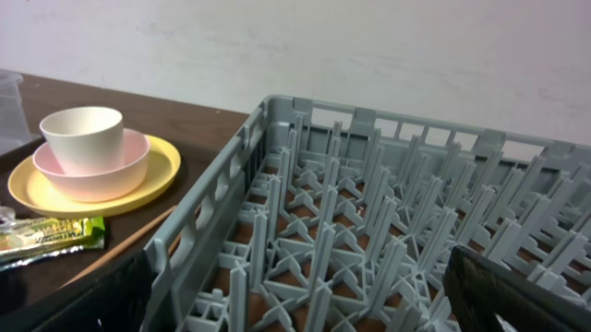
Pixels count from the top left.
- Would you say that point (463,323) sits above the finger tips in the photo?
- No
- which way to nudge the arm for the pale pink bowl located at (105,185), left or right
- Left
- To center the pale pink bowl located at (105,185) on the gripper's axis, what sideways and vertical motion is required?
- 8.2 inches to the left; 3.4 inches down
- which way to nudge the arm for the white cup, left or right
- Left
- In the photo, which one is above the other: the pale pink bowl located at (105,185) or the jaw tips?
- The pale pink bowl located at (105,185)
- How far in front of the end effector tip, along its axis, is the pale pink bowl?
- 8.5 inches
